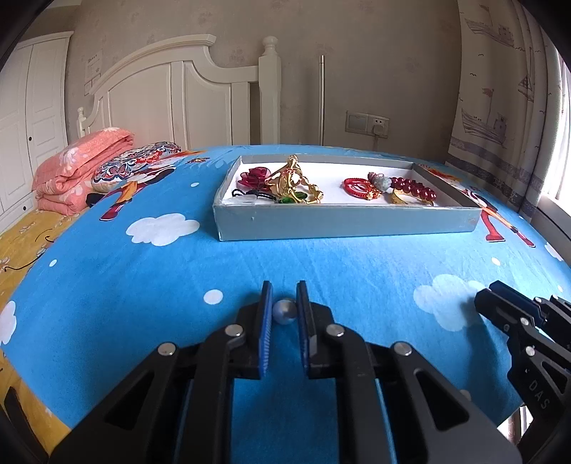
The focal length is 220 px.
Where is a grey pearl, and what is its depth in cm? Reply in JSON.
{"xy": [283, 312], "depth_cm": 11.3}
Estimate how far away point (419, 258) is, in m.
0.161
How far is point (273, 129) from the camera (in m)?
0.781
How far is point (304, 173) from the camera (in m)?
0.305
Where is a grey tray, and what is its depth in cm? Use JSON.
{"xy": [342, 222], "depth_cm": 17.6}
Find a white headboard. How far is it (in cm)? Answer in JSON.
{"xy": [185, 95], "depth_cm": 77.2}
